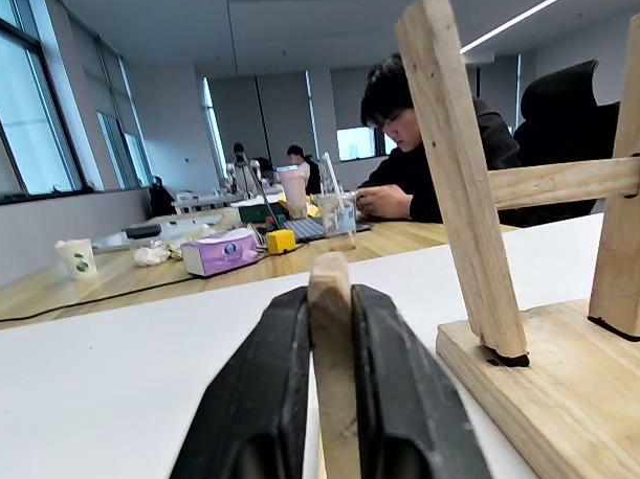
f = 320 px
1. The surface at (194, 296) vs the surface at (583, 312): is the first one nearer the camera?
no
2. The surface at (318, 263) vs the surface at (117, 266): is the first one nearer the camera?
yes
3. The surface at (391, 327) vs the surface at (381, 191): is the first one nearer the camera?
yes
